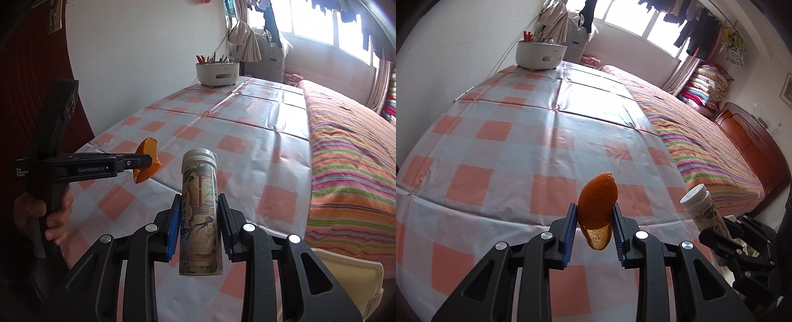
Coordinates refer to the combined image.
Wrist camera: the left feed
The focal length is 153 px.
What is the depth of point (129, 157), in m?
0.172
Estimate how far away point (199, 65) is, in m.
0.602
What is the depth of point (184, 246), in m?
0.087
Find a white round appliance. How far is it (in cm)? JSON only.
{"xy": [218, 70], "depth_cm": 59.4}
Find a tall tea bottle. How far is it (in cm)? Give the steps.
Pixel: (199, 215)
Endpoints: (181, 212), (217, 212)
Span in the image = 217 − 181 = 36 px
Real span ≈ 2.5 cm
Distance = focal length × real span ÷ span in the image = 153 × 2.5 ÷ 36 = 10.6 cm
